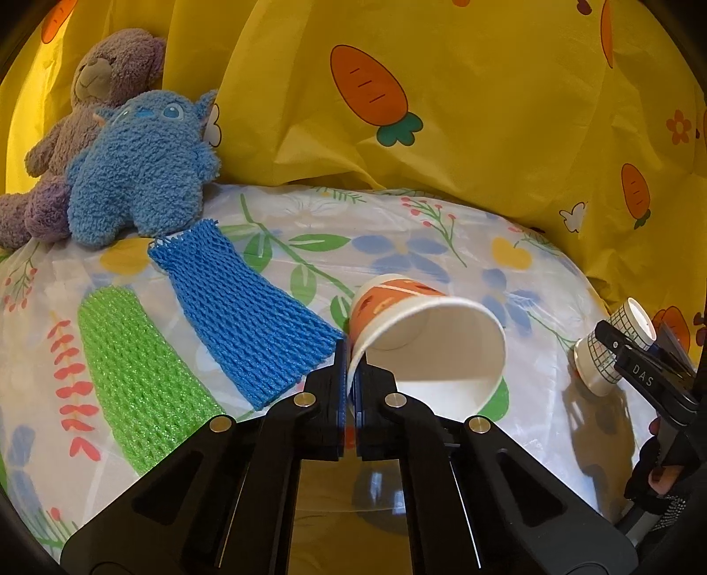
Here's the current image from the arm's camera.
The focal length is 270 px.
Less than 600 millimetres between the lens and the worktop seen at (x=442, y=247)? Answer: Yes
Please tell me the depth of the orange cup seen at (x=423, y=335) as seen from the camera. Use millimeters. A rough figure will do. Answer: I'd say 156 millimetres.
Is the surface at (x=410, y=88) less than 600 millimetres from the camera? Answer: Yes
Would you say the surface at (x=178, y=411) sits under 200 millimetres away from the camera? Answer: Yes
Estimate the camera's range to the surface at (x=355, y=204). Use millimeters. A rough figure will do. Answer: Roughly 313 millimetres.
